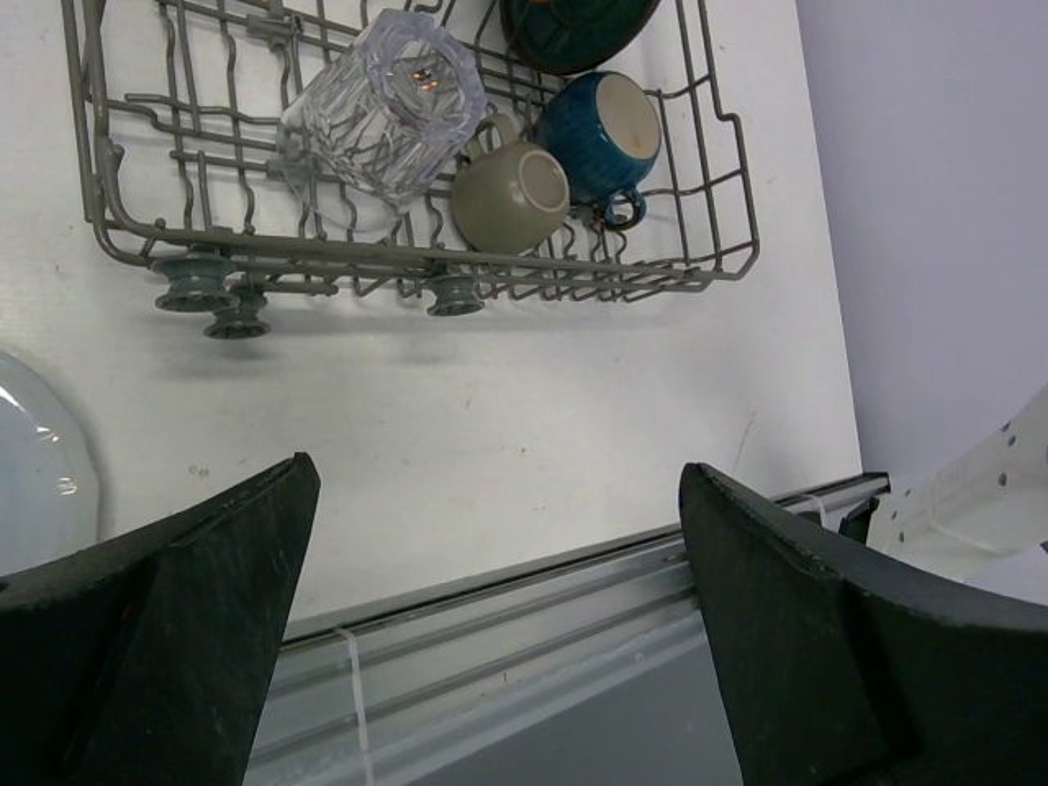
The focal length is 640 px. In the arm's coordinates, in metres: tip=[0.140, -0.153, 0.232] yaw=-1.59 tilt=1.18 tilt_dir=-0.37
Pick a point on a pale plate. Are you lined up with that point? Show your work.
Pale plate: pixel (49, 482)
Going straight down, the gripper lands at: (225, 486)
Offset right in the image: about -0.073 m
Offset up in the image: about 0.000 m
Image right, in the arm's axes = (cos(yaw), sin(yaw)) = (cos(-1.59), sin(-1.59)) = (-0.019, -1.000)
Image up, in the arm's axes = (-sin(yaw), cos(yaw)) = (1.000, -0.019)
Move = offset right * image right + offset up * image up = -0.073 * (-0.019, -1.000) + 0.000 * (1.000, -0.019) = (0.001, 0.073) m
New position = tip + move = (0.140, -0.153) + (0.001, 0.073) = (0.141, -0.080) m
Distance to move = sqrt(0.001^2 + 0.073^2) = 0.073 m
Lined up (within 0.02 m)? 0.073 >= 0.02, so no
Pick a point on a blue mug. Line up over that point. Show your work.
Blue mug: pixel (598, 126)
Going straight down, the gripper lands at: (225, 486)
Offset right in the image: about 0.189 m
Offset up in the image: about 0.240 m
Image right, in the arm's axes = (cos(yaw), sin(yaw)) = (cos(-1.59), sin(-1.59)) = (-0.019, -1.000)
Image up, in the arm's axes = (-sin(yaw), cos(yaw)) = (1.000, -0.019)
Move = offset right * image right + offset up * image up = 0.189 * (-0.019, -1.000) + 0.240 * (1.000, -0.019) = (0.236, -0.194) m
New position = tip + move = (0.140, -0.153) + (0.236, -0.194) = (0.376, -0.347) m
Distance to move = sqrt(0.236^2 + (-0.194)^2) = 0.306 m
Lined up before the move (within 0.02 m)? 0.306 >= 0.02, so no
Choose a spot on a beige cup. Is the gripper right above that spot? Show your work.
Beige cup: pixel (511, 192)
Going straight down, the gripper lands at: (225, 486)
Offset right in the image: about 0.129 m
Offset up in the image: about 0.177 m
Image right, in the arm's axes = (cos(yaw), sin(yaw)) = (cos(-1.59), sin(-1.59)) = (-0.019, -1.000)
Image up, in the arm's axes = (-sin(yaw), cos(yaw)) = (1.000, -0.019)
Move = offset right * image right + offset up * image up = 0.129 * (-0.019, -1.000) + 0.177 * (1.000, -0.019) = (0.175, -0.132) m
New position = tip + move = (0.140, -0.153) + (0.175, -0.132) = (0.315, -0.285) m
Distance to move = sqrt(0.175^2 + (-0.132)^2) = 0.219 m
Lined up (within 0.02 m)? 0.219 >= 0.02, so no
